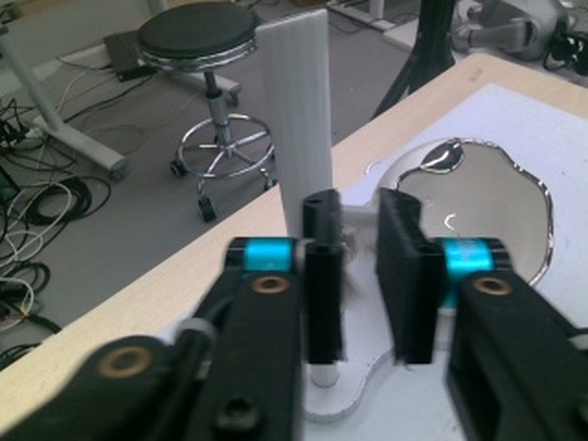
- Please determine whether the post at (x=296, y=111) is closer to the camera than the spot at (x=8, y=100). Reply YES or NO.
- YES
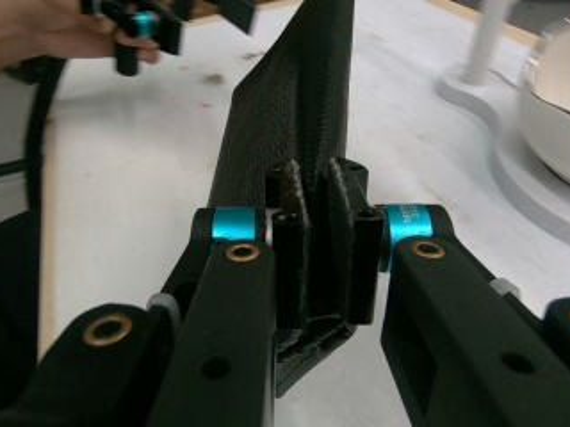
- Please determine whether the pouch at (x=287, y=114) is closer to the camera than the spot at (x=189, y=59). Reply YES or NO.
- YES
